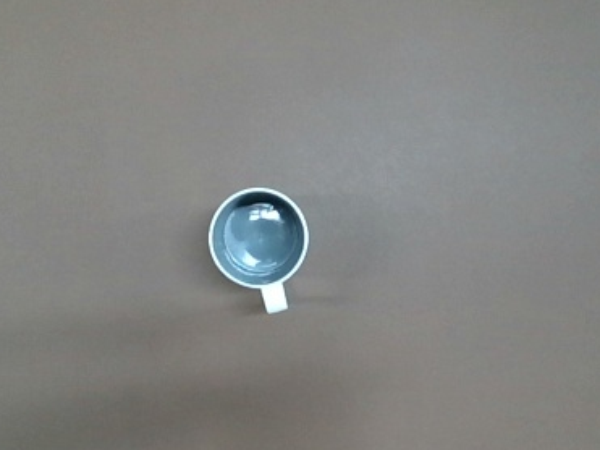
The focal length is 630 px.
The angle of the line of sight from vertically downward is 2°.
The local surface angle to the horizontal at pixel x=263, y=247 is 3°.
